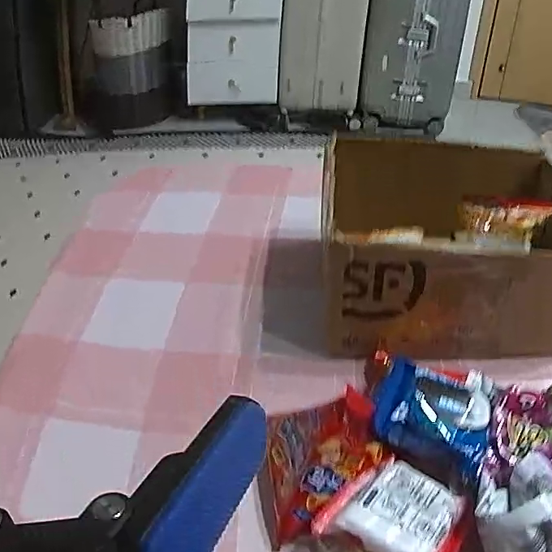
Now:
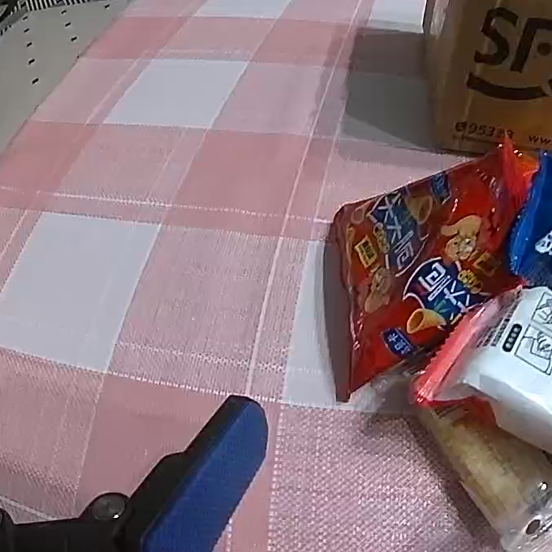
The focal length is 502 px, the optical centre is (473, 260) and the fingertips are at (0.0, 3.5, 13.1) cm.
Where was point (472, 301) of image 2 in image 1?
[343, 483]
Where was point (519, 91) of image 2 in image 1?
[382, 313]
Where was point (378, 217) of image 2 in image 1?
[282, 432]
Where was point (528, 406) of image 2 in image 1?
[381, 543]
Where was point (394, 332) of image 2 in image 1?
[299, 509]
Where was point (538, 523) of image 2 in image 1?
out of view
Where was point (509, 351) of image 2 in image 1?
[367, 507]
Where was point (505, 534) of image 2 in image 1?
out of view
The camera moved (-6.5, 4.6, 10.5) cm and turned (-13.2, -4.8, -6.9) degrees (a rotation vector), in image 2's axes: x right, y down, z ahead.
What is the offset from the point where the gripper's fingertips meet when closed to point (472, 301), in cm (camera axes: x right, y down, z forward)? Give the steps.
Match in image 1: (343, 483)
Lens distortion: too large to triangulate
Estimated depth ≈ 19.1 cm
Right of the camera = (x − centre x) × depth / focal length = (472 − 473) × 19.1 / 502 = 0.0 cm
Down from the camera = (y − centre y) × depth / focal length = (301 − 260) × 19.1 / 502 = 1.6 cm
Offset = (right, down, depth) − fingertips = (0.0, 1.6, 19.1) − (0.0, 3.5, 13.1) = (0.0, -1.9, 6.0) cm
Would the fingertips close on that exact spot? no
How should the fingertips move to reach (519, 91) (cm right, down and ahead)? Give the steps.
Match in image 1: (382, 313)
Lens distortion: too large to triangulate
Estimated depth ≈ 28.9 cm
Right of the camera ≈ 2.8 cm
Down from the camera ≈ -10.2 cm
Offset = (right, down, depth) − fingertips = (2.8, -10.2, 28.9) − (0.0, 3.5, 13.1) = (2.8, -13.7, 15.8) cm
Would the fingertips close on that exact spot? no
